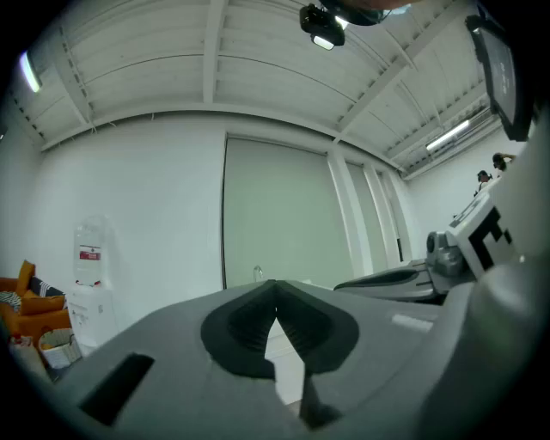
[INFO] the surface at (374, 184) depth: 2.1 m.
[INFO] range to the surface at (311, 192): 1.6 m.
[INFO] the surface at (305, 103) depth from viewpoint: 1.3 m.
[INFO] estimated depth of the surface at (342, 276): 1.4 m.
